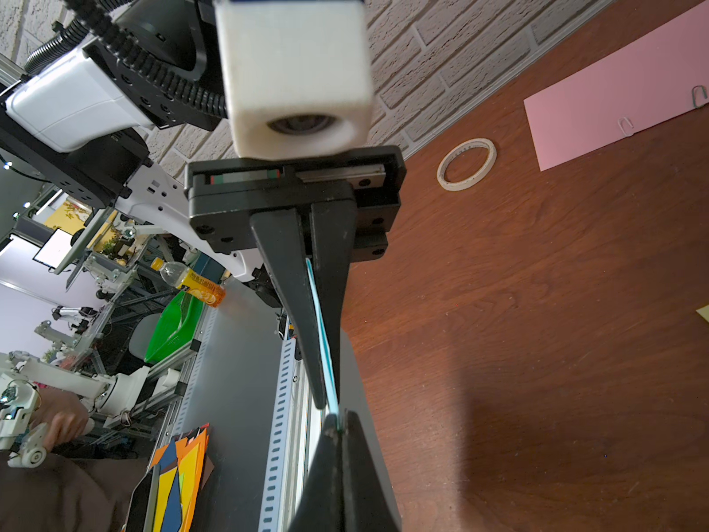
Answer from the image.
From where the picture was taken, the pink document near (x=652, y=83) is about 344 millimeters away.
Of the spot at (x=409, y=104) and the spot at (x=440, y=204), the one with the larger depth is the spot at (x=409, y=104).
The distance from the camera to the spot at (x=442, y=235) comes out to 440 millimeters.
